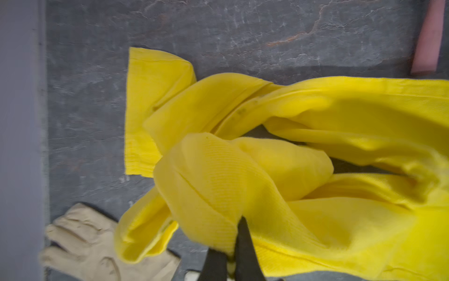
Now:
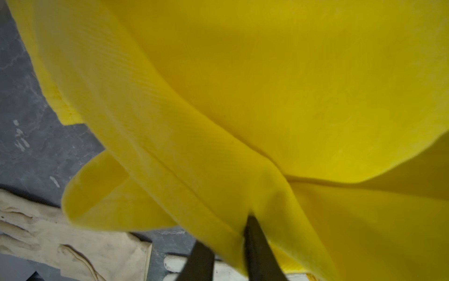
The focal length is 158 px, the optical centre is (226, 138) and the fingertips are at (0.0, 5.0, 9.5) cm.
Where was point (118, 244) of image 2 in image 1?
[154, 259]
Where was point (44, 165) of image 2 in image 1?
[130, 193]
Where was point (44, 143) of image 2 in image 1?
[140, 179]
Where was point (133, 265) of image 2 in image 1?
[158, 280]
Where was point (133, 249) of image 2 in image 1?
[166, 263]
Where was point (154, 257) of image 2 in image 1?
[177, 274]
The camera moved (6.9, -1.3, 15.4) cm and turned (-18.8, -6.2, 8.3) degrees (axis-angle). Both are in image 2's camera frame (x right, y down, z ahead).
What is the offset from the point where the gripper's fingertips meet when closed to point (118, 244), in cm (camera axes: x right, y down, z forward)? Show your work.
Match in image 1: (154, 259)
Lens distortion: small
Without the rotation = (154, 259) rotated by (18.8, 6.2, -8.3) degrees = (195, 195)
Shift in x = 195 − 118 = 77 px
Pixels from centre = 195 − 226 = -31 px
Depth = (focal length × move right − pixels from centre × move ahead) ÷ shift = (158 × 6.9 − (-31) × 15.4) ÷ 77 = (1090.2 − (-477.4)) ÷ 77 = 1567.6 ÷ 77 = 20.4 cm
Right of the camera ≈ -14.0 cm
Down from the camera ≈ 12.9 cm
Offset = (right, down, depth) − fingertips = (-14.0, 12.9, 20.4) − (0.0, 5.0, 9.5) = (-14.0, 7.9, 10.9) cm
Would closing now pinch that exact spot? no
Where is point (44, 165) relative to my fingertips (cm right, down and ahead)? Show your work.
Match in image 1: (130, 193)
Lens distortion: small
Without the rotation = (130, 193) rotated by (18.8, 6.2, -8.3) degrees = (162, 148)
Shift in x = 162 − 44 = 118 px
Pixels from centre = 162 − 226 = -64 px
Depth = (focal length × move right − pixels from centre × move ahead) ÷ shift = (158 × 6.9 − (-64) × 15.4) ÷ 118 = (1090.2 − (-985.6)) ÷ 118 = 2075.8 ÷ 118 = 17.6 cm
Right of the camera ≈ -20.4 cm
Down from the camera ≈ 2.8 cm
Offset = (right, down, depth) − fingertips = (-20.4, 2.8, 17.6) − (0.0, 5.0, 9.5) = (-20.4, -2.2, 8.1) cm
Would closing now pinch that exact spot? no
